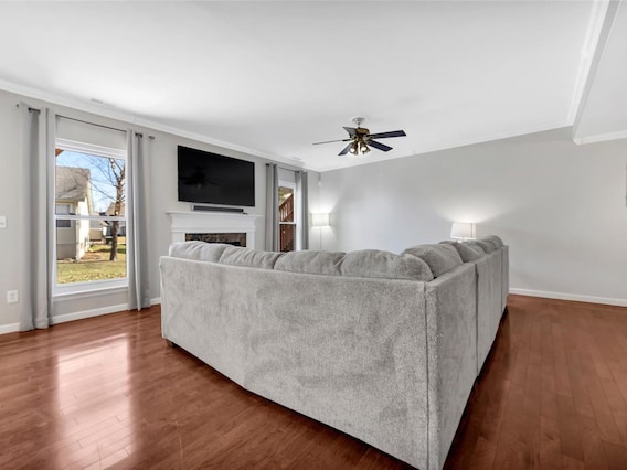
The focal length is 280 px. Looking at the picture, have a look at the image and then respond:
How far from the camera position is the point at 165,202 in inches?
154

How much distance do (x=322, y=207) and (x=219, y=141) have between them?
2804mm

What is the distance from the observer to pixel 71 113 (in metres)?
3.09

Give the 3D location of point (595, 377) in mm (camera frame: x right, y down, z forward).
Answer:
(1802, 914, 1835)

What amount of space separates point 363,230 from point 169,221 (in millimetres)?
3648

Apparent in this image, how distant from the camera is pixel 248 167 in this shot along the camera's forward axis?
497 centimetres

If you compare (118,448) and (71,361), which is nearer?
(118,448)

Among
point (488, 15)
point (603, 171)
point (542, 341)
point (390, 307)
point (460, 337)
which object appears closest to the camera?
point (390, 307)

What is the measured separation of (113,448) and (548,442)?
1927 mm

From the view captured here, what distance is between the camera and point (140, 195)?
359cm

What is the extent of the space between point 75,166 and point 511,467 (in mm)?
4492

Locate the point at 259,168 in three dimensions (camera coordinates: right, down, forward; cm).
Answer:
(-101, -125, 527)

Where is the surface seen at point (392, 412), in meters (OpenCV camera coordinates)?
(0.31, 0.69, 1.11)

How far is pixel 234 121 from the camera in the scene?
3756 millimetres

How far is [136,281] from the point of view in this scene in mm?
3501

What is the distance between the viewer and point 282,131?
4.14 meters

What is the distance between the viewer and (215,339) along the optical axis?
1811 mm

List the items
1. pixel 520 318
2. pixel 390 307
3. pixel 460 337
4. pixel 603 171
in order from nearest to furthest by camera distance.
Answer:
pixel 390 307, pixel 460 337, pixel 520 318, pixel 603 171

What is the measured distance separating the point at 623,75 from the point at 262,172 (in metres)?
4.61

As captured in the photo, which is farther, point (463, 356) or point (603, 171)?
point (603, 171)

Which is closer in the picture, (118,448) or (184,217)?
(118,448)

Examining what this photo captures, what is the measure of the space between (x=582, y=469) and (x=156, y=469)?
66.0 inches

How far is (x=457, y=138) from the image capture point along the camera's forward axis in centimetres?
454
